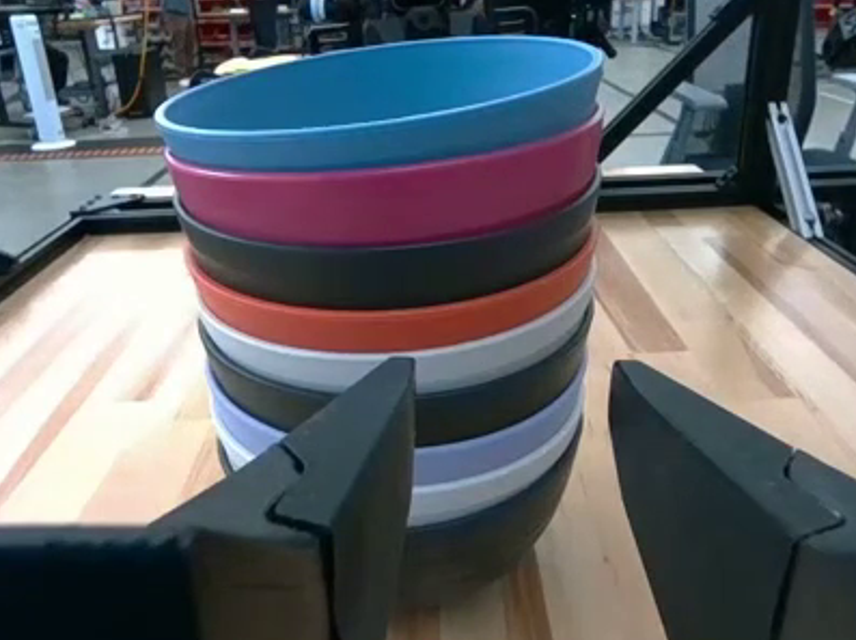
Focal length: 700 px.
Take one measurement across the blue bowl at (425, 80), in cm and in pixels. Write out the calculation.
Actual size: about 12.8 cm
Edge pixels: (159, 130), (599, 82)
Size in pixels = sqrt((599 - 159)^2 + (130 - 82)^2) = 443 px
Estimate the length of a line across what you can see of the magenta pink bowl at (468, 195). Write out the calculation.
Actual size: about 11.9 cm
Edge pixels: (187, 208), (594, 167)
Size in pixels = sqrt((594 - 187)^2 + (208 - 167)^2) = 409 px
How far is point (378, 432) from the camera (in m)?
0.079
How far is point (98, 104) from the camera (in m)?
5.329
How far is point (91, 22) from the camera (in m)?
5.074
